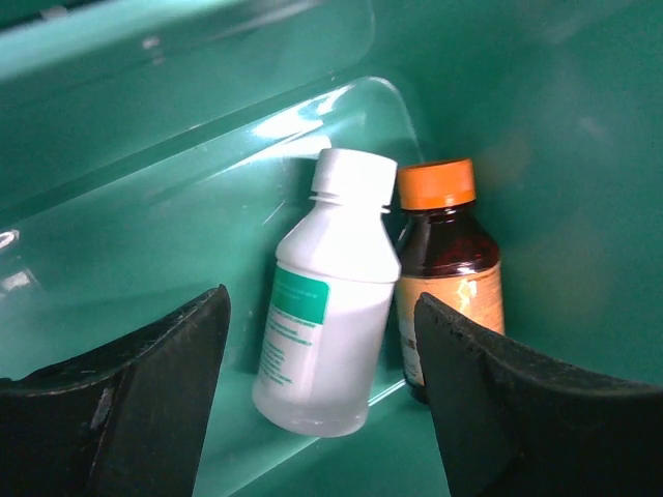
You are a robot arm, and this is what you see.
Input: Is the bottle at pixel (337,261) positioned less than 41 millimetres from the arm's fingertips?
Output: yep
